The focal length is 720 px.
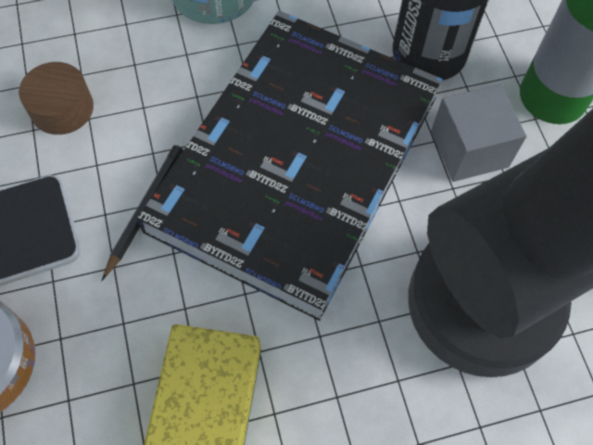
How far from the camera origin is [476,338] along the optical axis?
49.8 centimetres

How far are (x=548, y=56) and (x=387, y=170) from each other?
0.505 ft

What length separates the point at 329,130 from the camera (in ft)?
1.892

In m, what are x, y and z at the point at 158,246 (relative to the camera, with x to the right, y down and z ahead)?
(-0.106, 0.018, 0.562)

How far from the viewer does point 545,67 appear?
57.1 centimetres

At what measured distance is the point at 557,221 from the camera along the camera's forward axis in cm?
33.9

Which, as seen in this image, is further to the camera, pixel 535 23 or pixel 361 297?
pixel 535 23

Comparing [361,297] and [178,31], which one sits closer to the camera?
[361,297]

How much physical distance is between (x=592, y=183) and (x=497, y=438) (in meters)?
0.264

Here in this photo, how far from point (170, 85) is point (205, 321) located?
214mm

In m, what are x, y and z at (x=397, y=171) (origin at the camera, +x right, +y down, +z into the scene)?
(0.083, -0.042, 0.592)

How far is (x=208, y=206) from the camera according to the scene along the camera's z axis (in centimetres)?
54.7

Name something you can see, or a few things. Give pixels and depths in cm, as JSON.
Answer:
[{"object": "cylinder", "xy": [56, 97], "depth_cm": 58.4}, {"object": "book", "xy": [292, 163], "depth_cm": 56.4}, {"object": "cube", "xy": [477, 133], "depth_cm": 55.0}]

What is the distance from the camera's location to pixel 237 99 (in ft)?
1.928

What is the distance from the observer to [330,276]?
0.525m

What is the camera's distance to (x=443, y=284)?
1.689 feet

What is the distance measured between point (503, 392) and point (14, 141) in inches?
17.03
